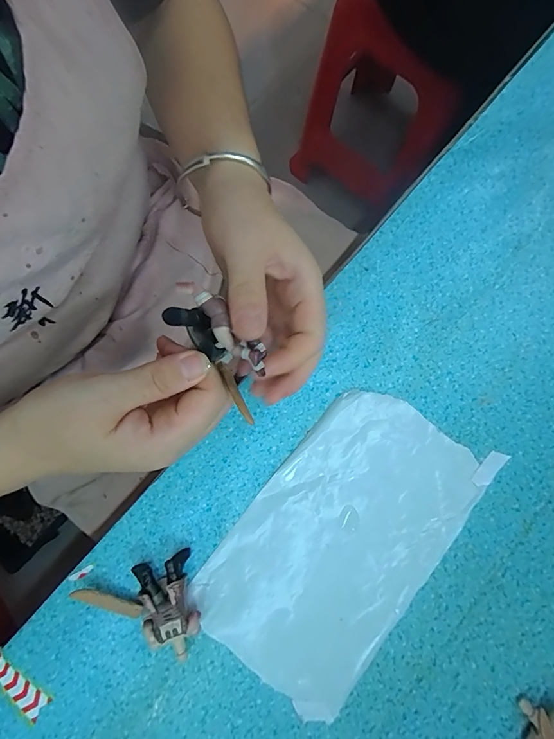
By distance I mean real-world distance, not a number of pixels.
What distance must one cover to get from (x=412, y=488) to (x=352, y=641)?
0.104 m

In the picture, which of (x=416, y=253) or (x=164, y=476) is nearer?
(x=164, y=476)

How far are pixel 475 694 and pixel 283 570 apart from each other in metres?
0.140

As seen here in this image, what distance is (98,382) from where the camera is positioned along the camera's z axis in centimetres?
18.1

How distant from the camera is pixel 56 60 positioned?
19.0 cm

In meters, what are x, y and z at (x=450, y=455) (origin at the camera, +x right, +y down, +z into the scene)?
(0.120, 0.059, 0.268)

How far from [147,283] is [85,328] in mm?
71

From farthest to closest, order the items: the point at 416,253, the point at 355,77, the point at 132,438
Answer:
the point at 355,77, the point at 416,253, the point at 132,438

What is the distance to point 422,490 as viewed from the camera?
10.39 inches

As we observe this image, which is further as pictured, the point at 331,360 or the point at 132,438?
the point at 331,360

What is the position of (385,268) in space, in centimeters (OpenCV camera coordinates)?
(8.3, -7.8, 29.6)

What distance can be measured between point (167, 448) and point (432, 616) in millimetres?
205

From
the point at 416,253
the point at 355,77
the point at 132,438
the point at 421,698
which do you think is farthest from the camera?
the point at 355,77

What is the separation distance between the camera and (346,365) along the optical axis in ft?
0.929

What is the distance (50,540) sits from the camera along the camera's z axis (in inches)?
35.96

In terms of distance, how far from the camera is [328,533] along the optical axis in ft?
0.857

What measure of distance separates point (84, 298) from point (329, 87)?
0.795m

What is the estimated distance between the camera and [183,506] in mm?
266

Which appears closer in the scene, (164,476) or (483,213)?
(164,476)

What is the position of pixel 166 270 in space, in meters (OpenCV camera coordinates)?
(-0.099, -0.089, 0.346)

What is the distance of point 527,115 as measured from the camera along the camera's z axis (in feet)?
1.037

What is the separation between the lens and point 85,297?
0.944 ft

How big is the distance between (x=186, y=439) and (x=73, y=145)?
0.167 m
